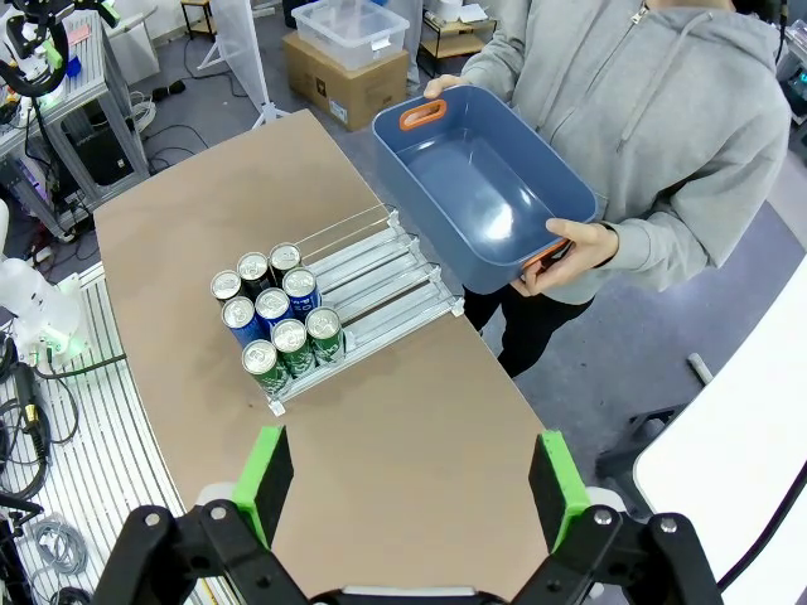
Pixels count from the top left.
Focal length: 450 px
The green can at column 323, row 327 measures 2.0 in across.
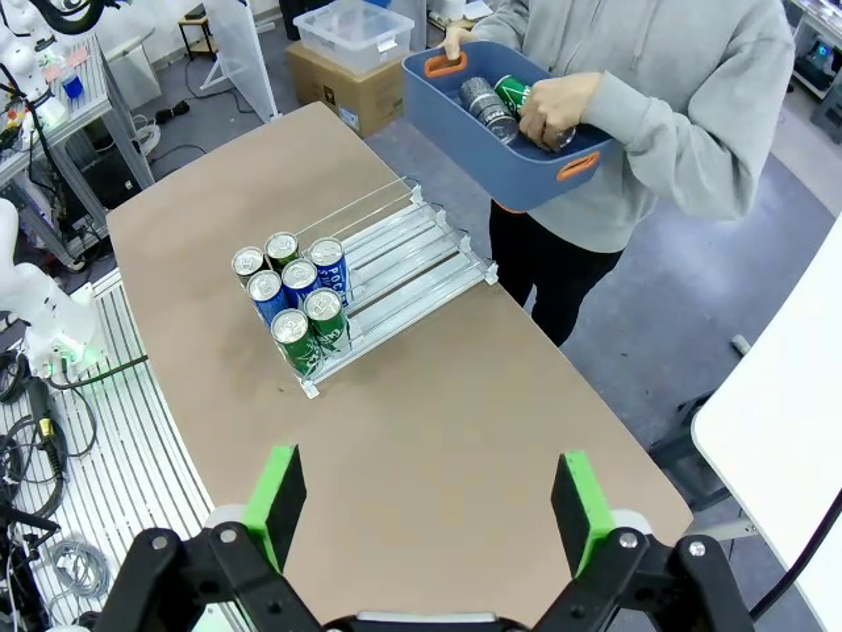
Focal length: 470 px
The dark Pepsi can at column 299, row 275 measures 2.0 in across.
